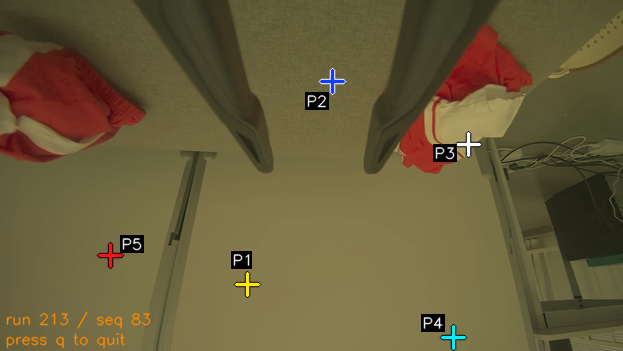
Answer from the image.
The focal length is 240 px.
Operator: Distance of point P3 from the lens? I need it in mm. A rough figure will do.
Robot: 328
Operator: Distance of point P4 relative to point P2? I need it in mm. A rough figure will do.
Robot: 729
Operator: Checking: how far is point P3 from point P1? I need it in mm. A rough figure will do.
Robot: 583
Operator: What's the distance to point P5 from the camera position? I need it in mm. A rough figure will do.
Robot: 609
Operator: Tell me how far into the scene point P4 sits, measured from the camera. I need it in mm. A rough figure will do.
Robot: 619
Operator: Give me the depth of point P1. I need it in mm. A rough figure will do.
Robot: 619
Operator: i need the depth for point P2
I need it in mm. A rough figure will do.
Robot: 280
